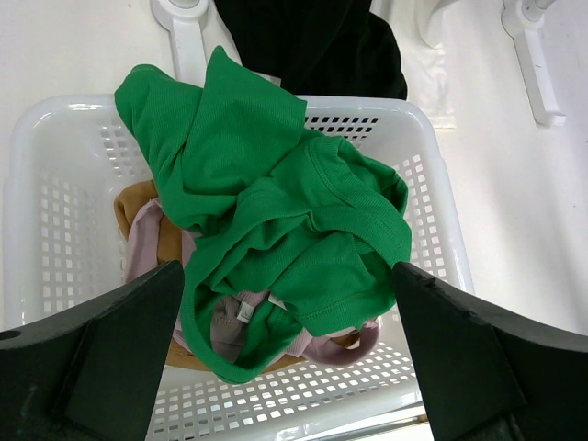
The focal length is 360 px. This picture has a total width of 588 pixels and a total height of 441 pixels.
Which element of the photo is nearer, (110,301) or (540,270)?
(110,301)

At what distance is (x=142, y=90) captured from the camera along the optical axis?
264 mm

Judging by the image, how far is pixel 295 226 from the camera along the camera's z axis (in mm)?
271

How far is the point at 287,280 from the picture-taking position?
26.4 cm

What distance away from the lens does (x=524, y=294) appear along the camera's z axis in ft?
1.557

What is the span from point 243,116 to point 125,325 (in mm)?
200

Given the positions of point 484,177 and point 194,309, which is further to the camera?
point 484,177

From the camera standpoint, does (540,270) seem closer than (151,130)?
No

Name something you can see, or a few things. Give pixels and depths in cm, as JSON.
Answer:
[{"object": "white table", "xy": [525, 230], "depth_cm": 49.7}]

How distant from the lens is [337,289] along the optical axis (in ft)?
0.876

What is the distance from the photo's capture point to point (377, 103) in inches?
13.02

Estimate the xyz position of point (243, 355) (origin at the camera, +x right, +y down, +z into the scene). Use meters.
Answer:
(-0.040, 0.101, 0.275)

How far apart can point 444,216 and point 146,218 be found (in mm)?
263

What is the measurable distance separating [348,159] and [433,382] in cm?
21.9

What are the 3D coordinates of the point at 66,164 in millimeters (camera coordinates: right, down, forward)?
(-183, -47, 284)

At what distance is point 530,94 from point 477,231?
0.257 metres

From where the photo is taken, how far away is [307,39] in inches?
13.33

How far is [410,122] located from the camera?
1.123 feet
